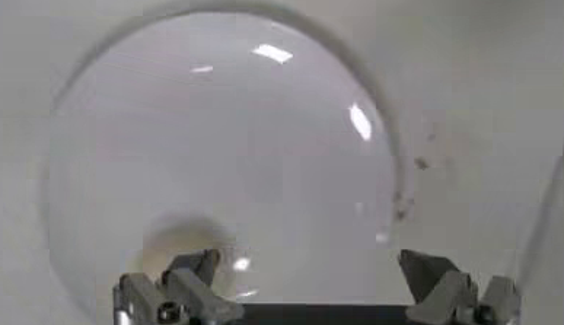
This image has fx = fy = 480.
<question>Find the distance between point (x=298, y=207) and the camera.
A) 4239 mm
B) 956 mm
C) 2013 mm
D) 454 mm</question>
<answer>D)</answer>
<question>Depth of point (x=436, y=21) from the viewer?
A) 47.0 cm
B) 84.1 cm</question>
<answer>A)</answer>
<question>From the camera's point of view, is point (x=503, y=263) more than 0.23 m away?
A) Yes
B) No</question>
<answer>A)</answer>
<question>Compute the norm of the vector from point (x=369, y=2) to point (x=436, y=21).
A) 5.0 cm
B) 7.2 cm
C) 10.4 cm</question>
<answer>B)</answer>
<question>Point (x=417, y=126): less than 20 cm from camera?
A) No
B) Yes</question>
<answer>A)</answer>
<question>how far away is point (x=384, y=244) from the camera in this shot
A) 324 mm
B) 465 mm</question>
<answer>B)</answer>
